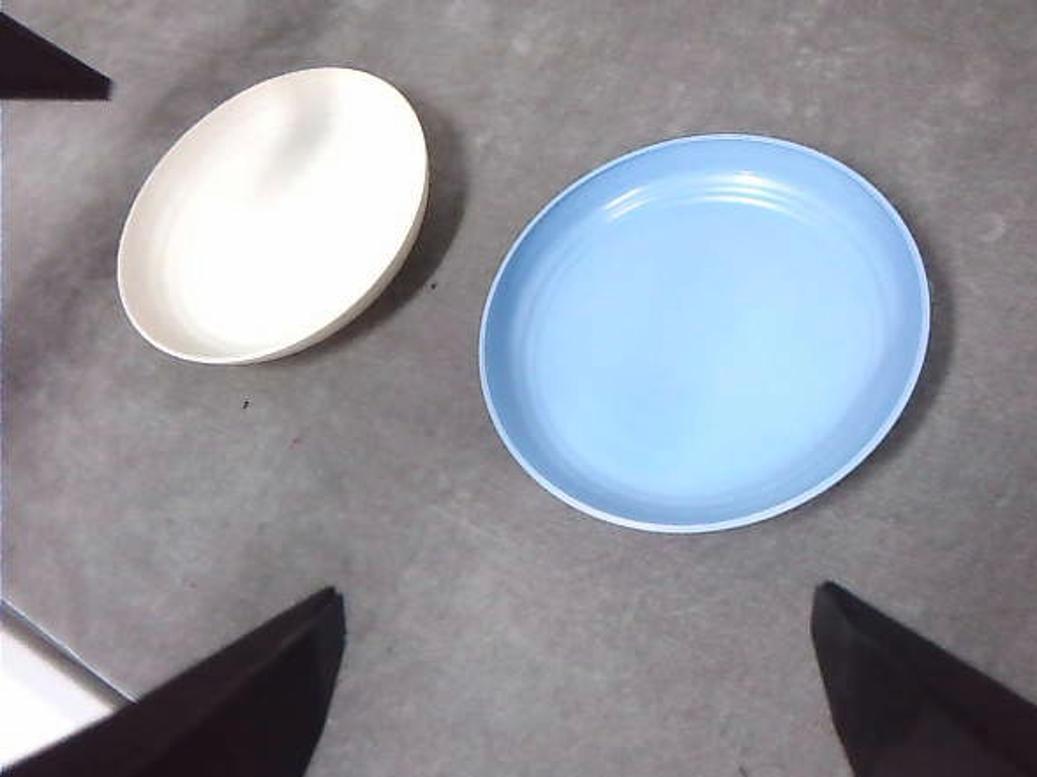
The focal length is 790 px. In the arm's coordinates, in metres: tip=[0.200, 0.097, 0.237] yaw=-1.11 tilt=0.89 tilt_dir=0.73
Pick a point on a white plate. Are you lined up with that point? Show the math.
White plate: pixel (276, 219)
Spot straight below the gripper: (754, 743)
Gap right in the picture ≈ -0.254 m
Gap up in the picture ≈ 0.299 m
Picture right, in the arm's axes = (cos(yaw), sin(yaw)) = (cos(-1.11), sin(-1.11)) = (0.445, -0.896)
Picture up, in the arm's axes = (-sin(yaw), cos(yaw)) = (0.896, 0.445)
Move = gap right × picture right + gap up × picture up = -0.254 × (0.445, -0.896) + 0.299 × (0.896, 0.445) = (0.155, 0.361) m
New position = tip + move = (0.200, 0.097) + (0.155, 0.361) = (0.355, 0.458) m
Distance to move = √(0.155² + 0.361²) = 0.393 m
Lined up (within 0.02 m)? 0.393 ≥ 0.02, so no
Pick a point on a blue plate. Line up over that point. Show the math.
Blue plate: pixel (702, 342)
Spot straight below the gripper: (754, 743)
Gap right in the picture ≈ -0.006 m
Gap up in the picture ≈ 0.175 m
Picture right, in the arm's axes = (cos(yaw), sin(yaw)) = (cos(-1.11), sin(-1.11)) = (0.445, -0.896)
Picture up, in the arm's axes = (-sin(yaw), cos(yaw)) = (0.896, 0.445)
Move = gap right × picture right + gap up × picture up = -0.006 × (0.445, -0.896) + 0.175 × (0.896, 0.445) = (0.154, 0.083) m
New position = tip + move = (0.200, 0.097) + (0.154, 0.083) = (0.354, 0.180) m
Distance to move = √(0.154² + 0.083²) = 0.175 m
Lined up to begin with (within 0.02 m)? 0.175 ≥ 0.02, so no
